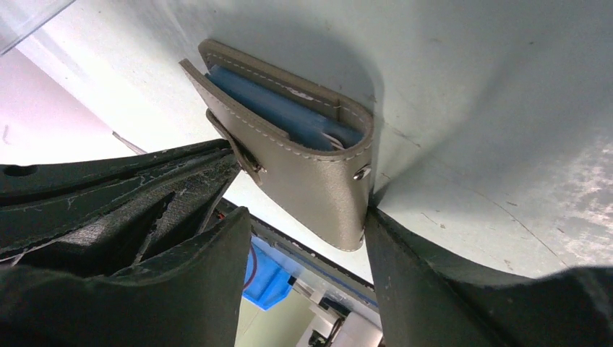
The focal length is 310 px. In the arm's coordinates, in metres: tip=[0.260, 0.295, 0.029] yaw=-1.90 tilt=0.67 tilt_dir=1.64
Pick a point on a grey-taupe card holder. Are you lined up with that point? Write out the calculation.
Grey-taupe card holder: at (316, 181)
Going straight down, the gripper lands at: (307, 210)
Gap right in the image ≈ 0.007 m
Gap up in the image ≈ 0.051 m
Image right, in the arm's axes = (cos(yaw), sin(yaw)) = (cos(-1.90), sin(-1.90)) = (-0.323, -0.946)
Image up, in the arm's axes = (-sin(yaw), cos(yaw)) = (0.946, -0.323)
Move = gap right × image right + gap up × image up = 0.007 × (-0.323, -0.946) + 0.051 × (0.946, -0.323) = (0.046, -0.023) m
Goal = tip + move = (0.260, 0.295) + (0.046, -0.023) = (0.306, 0.272) m
Length of the move = √(0.046² + (-0.023)²) = 0.051 m
Lined up (within 0.02 m)? 0.051 ≥ 0.02, so no
